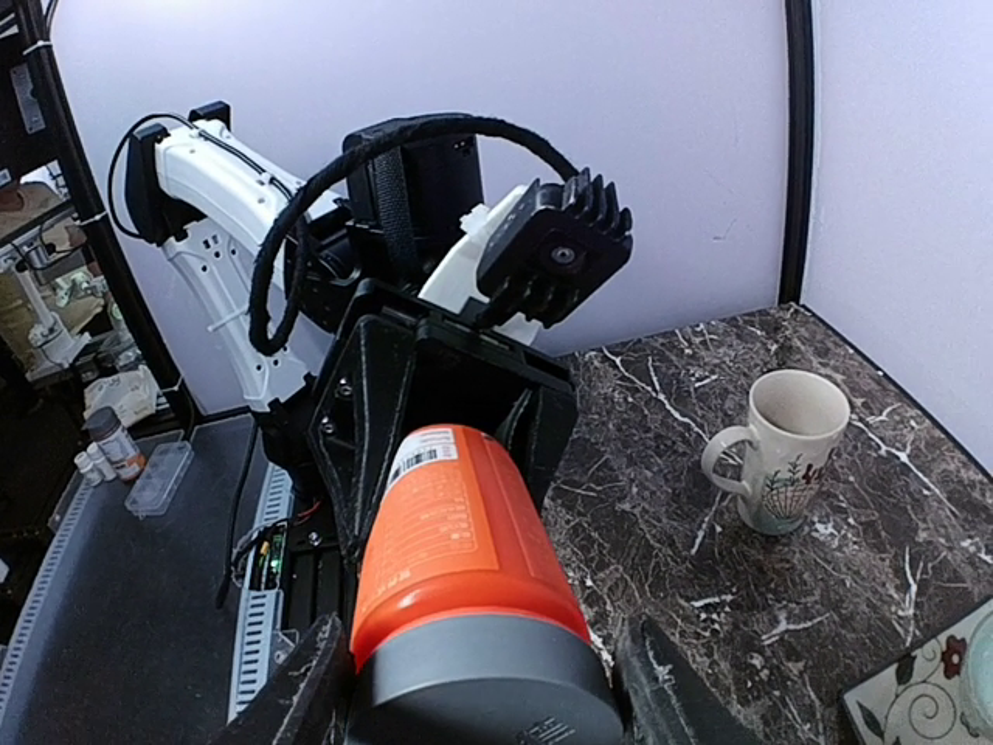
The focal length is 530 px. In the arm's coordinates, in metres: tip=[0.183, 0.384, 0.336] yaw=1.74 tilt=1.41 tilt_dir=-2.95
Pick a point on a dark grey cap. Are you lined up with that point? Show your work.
Dark grey cap: pixel (481, 693)
Spot straight below the gripper: (483, 643)
Error right in the picture ≈ 0.001 m
Error up in the picture ≈ -0.015 m
Picture right, in the arm's axes = (cos(yaw), sin(yaw)) = (cos(1.74), sin(1.74)) = (-0.168, 0.986)
Picture up, in the arm's axes = (-sin(yaw), cos(yaw)) = (-0.986, -0.168)
Move = error right * picture right + error up * picture up = 0.001 * (-0.168, 0.986) + (-0.015) * (-0.986, -0.168) = (0.015, 0.004) m
New position = tip + move = (0.183, 0.384) + (0.015, 0.004) = (0.198, 0.388) m
Distance to move = sqrt(0.015^2 + 0.004^2) = 0.016 m
Lined up (within 0.02 m)? 0.016 < 0.02, so yes
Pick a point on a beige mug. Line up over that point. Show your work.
Beige mug: pixel (792, 450)
Spot straight below the gripper: (483, 643)
Error right in the picture ≈ 0.222 m
Error up in the picture ≈ 0.226 m
Picture right, in the arm's axes = (cos(yaw), sin(yaw)) = (cos(1.74), sin(1.74)) = (-0.168, 0.986)
Picture up, in the arm's axes = (-sin(yaw), cos(yaw)) = (-0.986, -0.168)
Move = error right * picture right + error up * picture up = 0.222 * (-0.168, 0.986) + 0.226 * (-0.986, -0.168) = (-0.260, 0.181) m
New position = tip + move = (0.183, 0.384) + (-0.260, 0.181) = (-0.077, 0.565) m
Distance to move = sqrt((-0.260)^2 + 0.181^2) = 0.317 m
Lined up before the move (within 0.02 m)? 0.317 >= 0.02, so no
